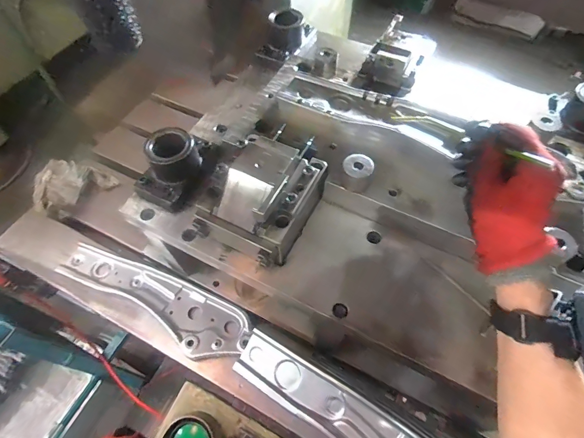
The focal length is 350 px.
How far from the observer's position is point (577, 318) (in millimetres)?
262

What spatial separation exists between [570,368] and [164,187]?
50.4 cm

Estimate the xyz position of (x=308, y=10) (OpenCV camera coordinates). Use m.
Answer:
(0.047, -0.583, 0.978)

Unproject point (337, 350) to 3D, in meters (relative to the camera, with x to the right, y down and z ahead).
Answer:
(0.074, 0.215, 0.572)

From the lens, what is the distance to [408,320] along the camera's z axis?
465 millimetres

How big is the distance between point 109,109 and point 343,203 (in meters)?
2.249

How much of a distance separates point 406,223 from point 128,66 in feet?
6.933

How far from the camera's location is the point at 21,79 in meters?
2.238

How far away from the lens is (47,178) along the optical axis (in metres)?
0.790

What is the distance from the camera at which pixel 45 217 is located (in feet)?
2.545

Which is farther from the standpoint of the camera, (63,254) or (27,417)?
(27,417)

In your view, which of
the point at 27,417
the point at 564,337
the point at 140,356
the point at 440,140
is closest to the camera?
the point at 564,337

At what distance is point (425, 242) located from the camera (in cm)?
47.9

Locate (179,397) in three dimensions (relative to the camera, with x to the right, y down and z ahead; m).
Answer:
(-0.197, 0.313, 0.613)

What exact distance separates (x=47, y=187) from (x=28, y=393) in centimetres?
64.1

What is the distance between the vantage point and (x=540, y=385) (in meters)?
0.285

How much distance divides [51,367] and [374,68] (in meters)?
1.176

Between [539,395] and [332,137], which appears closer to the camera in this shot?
[539,395]

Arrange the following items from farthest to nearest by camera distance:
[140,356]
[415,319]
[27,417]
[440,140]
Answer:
[140,356]
[27,417]
[440,140]
[415,319]

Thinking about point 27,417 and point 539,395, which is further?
point 27,417

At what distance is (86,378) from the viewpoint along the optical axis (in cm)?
101.9

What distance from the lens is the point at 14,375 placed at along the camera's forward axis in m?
0.984

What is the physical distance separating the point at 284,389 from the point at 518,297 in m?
0.375
